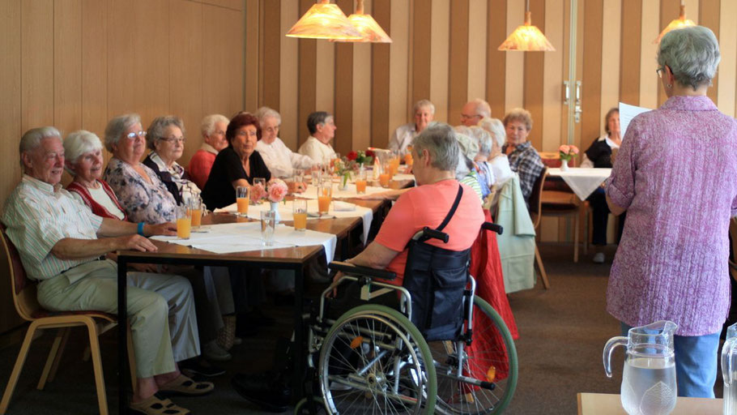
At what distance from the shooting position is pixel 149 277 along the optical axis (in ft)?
12.5

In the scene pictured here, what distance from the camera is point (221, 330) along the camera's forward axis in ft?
14.7

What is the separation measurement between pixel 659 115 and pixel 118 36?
4.72 m

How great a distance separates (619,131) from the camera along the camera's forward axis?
26.8ft

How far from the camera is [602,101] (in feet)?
28.7

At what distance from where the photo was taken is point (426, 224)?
3.19 m

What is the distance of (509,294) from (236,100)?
393cm

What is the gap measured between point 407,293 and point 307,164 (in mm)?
4845

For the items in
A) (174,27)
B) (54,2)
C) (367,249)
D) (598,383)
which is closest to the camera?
(367,249)

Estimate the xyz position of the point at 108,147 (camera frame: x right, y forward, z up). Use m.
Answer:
(-1.45, 4.46, 0.33)

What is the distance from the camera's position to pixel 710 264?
2.49m

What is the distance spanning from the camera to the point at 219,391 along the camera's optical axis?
391 centimetres

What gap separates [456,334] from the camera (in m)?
3.29

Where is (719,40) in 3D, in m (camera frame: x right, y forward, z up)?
(3.67, 8.34, 1.74)

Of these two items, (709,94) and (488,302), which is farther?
(709,94)

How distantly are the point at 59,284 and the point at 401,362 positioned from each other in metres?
1.59

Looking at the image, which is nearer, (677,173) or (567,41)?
(677,173)

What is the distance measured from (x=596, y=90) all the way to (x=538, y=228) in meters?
1.64

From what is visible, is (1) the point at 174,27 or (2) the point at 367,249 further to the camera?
(1) the point at 174,27

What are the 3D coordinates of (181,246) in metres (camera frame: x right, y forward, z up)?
(-0.81, 3.44, -0.17)

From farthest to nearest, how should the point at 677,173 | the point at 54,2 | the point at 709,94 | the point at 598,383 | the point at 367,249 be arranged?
the point at 709,94 > the point at 54,2 > the point at 598,383 > the point at 367,249 > the point at 677,173

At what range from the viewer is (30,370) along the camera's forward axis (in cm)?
420

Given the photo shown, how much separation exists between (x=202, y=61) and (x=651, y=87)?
4747 millimetres
